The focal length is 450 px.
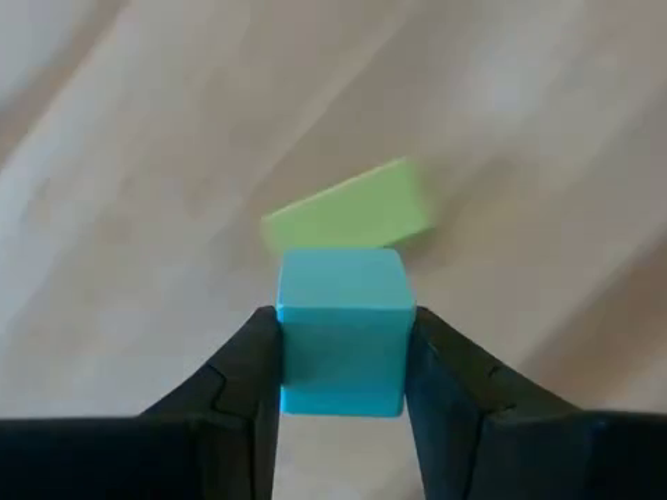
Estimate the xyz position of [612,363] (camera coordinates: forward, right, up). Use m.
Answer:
(0.201, 0.119, -0.049)

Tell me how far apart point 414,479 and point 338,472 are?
0.116ft

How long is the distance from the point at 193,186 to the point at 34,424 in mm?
163

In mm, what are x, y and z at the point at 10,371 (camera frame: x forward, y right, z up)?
(200, -154, -58)

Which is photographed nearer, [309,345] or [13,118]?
[309,345]

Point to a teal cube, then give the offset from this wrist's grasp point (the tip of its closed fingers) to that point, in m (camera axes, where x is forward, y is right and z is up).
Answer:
(346, 331), offset (-0.014, 0.001, 0.003)

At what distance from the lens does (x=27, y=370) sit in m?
0.200

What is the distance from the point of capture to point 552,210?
19.0 centimetres

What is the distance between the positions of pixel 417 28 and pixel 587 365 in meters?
0.158

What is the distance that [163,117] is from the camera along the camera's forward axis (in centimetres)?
18.2

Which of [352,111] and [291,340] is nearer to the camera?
[291,340]

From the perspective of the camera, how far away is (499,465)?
6.1cm

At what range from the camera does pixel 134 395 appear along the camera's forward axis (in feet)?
0.664

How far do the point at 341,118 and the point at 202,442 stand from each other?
15.8 cm

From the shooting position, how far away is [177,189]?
0.614 ft

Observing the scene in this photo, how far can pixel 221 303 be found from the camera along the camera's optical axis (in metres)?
0.195

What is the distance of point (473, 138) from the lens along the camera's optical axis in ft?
0.606

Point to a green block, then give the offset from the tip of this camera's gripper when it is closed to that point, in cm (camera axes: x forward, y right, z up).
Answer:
(352, 206), offset (6.7, 0.6, 3.7)
